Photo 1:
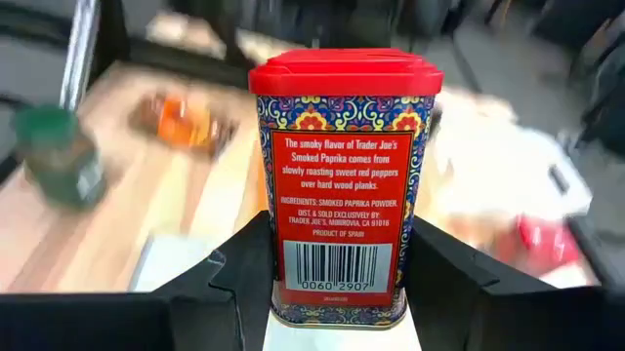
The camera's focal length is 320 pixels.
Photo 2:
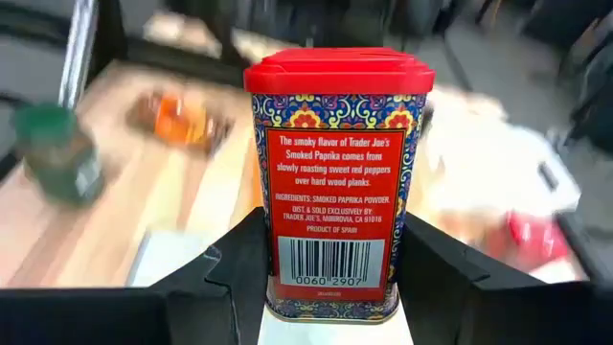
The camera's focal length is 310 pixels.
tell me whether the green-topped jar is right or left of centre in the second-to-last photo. left
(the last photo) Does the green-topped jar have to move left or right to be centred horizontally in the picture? right
